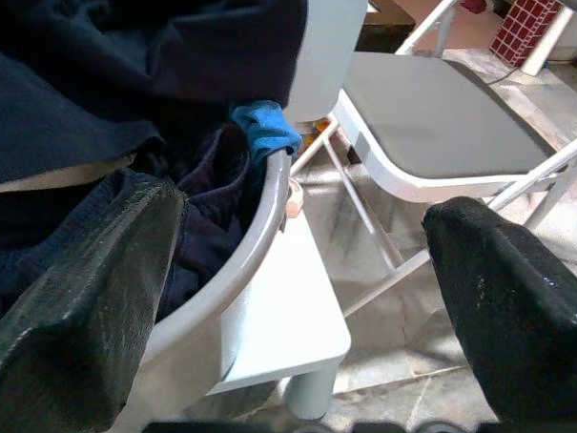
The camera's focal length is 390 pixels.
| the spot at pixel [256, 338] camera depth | 52.6 cm |
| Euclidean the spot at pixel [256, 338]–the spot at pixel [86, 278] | 49.0 cm |
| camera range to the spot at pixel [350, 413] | 75.6 cm |
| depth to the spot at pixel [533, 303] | 6.2 cm |
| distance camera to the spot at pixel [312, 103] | 51.4 cm |
